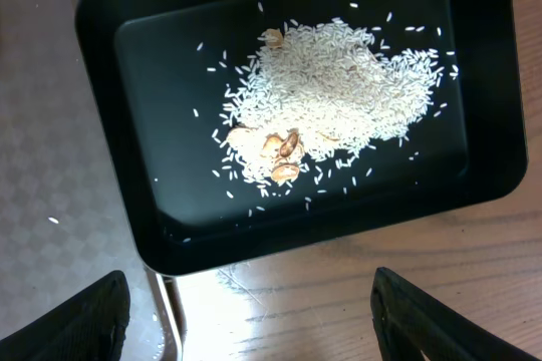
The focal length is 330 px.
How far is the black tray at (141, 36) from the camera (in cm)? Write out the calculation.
True size ~ 27.9 cm
Edges: (107, 139), (520, 97)
Size in pixels = sqrt((520 - 107)**2 + (139 - 97)**2) = 415 px
Distance from the camera = focal length * true size / size in pixels = 330 * 27.9 / 415 = 22.2 cm
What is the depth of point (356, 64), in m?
0.238
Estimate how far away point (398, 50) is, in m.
0.245
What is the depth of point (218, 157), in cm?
24.5
